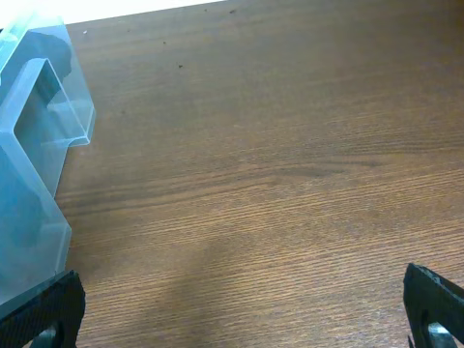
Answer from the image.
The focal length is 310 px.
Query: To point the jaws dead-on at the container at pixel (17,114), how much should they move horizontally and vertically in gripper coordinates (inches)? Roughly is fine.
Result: left: 5in, up: 1in
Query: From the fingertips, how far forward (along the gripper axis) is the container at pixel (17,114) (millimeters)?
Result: 121mm
